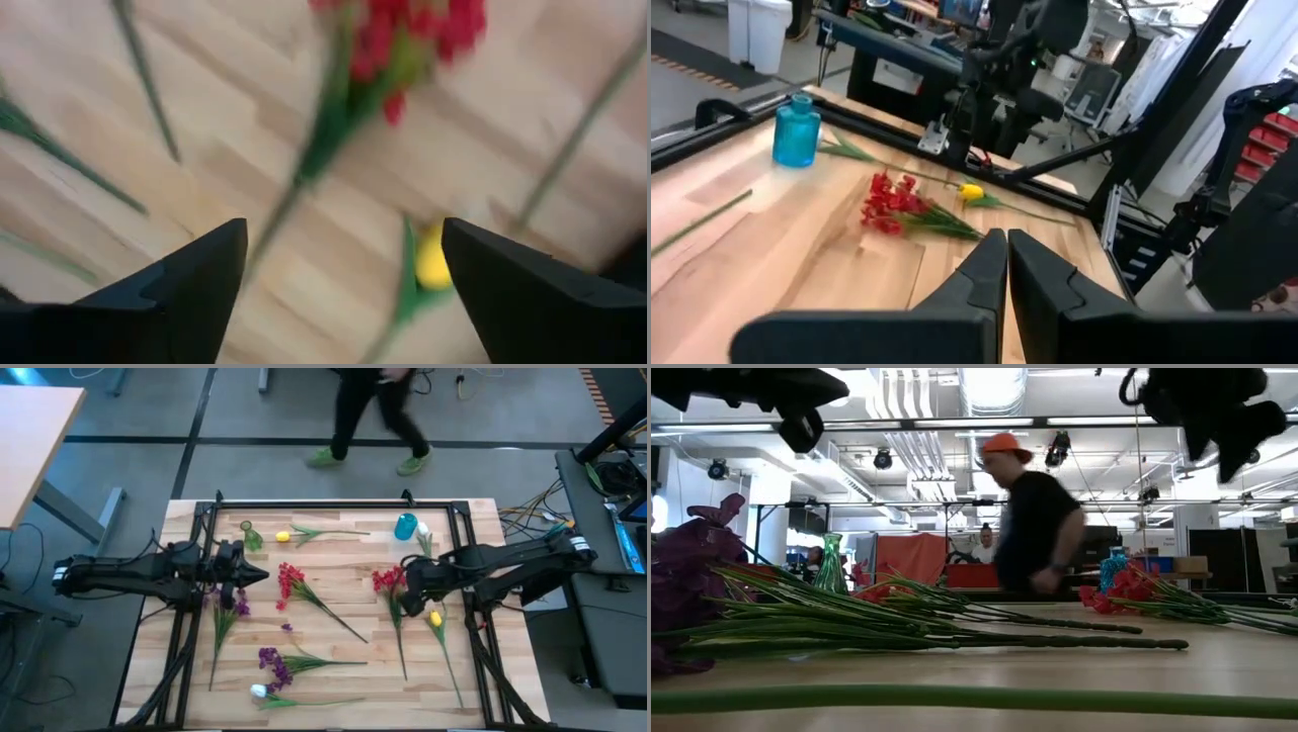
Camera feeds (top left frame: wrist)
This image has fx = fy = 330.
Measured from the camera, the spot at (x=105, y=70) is 10.4 inches away.
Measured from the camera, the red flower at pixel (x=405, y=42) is 7.6 inches away.
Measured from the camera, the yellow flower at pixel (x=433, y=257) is 9.4 inches away.
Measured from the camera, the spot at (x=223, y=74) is 9.9 inches away.
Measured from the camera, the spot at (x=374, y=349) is 11.4 inches away.
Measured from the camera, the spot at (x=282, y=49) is 9.4 inches away.
